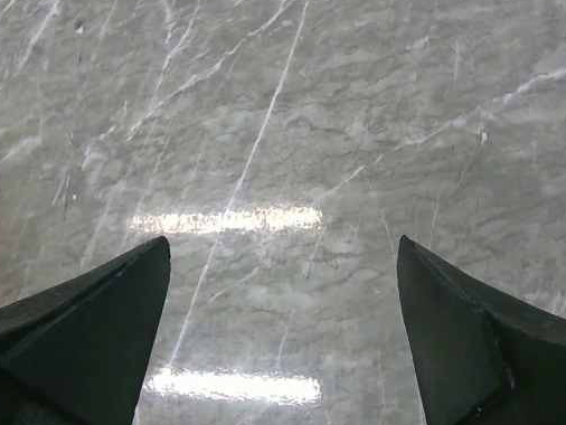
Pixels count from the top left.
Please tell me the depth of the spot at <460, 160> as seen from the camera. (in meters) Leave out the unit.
0.293

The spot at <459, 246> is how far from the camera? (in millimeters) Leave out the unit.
286

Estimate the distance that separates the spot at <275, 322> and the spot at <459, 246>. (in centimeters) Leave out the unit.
13.6

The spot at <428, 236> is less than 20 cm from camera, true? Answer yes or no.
no

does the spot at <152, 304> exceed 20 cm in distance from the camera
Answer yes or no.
no

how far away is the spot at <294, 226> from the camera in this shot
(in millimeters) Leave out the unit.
320

